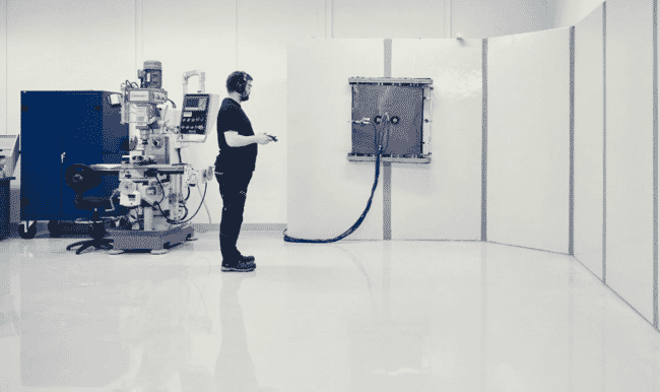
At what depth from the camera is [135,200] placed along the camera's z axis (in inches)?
227

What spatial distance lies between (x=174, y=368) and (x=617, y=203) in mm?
3105

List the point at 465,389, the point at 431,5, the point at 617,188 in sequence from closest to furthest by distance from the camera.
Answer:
the point at 465,389 → the point at 617,188 → the point at 431,5

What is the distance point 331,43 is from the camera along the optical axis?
6.77 meters

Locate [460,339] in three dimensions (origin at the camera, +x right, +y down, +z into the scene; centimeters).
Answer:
(67, 73, 331)

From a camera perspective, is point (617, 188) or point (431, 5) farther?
point (431, 5)

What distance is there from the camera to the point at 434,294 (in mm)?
4348

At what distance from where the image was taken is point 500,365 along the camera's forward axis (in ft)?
9.57

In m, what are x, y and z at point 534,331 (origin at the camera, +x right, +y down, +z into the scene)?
(1.09, 0.72, 3.45)

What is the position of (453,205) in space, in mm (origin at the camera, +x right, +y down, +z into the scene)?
(1303, 102, 6832)

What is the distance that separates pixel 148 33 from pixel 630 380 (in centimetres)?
662

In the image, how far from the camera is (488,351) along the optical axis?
311 cm

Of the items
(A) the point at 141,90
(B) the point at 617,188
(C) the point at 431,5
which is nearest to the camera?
(B) the point at 617,188

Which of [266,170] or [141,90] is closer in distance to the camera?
[141,90]

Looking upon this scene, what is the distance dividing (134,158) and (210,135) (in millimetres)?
1687

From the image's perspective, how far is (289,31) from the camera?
7660 millimetres

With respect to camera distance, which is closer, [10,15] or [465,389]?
[465,389]

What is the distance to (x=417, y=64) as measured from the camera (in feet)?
22.3

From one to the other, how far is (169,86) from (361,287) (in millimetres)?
4237

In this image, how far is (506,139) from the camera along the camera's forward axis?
21.4 ft

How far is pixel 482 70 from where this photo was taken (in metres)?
6.78

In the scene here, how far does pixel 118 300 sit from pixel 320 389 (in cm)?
205

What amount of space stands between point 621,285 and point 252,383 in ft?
8.93
